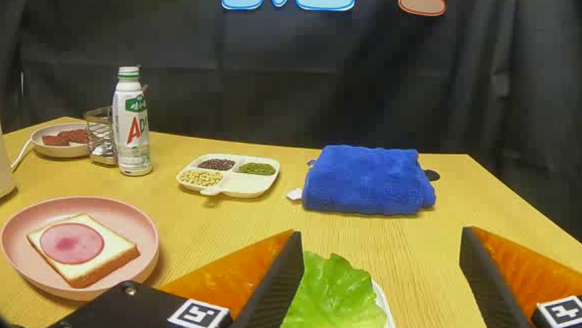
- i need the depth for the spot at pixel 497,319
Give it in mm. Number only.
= 85
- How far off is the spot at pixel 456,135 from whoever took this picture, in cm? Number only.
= 82.7
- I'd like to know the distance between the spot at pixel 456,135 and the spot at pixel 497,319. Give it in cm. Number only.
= 85.3
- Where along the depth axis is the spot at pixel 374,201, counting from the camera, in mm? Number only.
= 458
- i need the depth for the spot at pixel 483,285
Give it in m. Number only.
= 0.104
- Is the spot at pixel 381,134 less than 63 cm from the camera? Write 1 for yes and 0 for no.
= 0
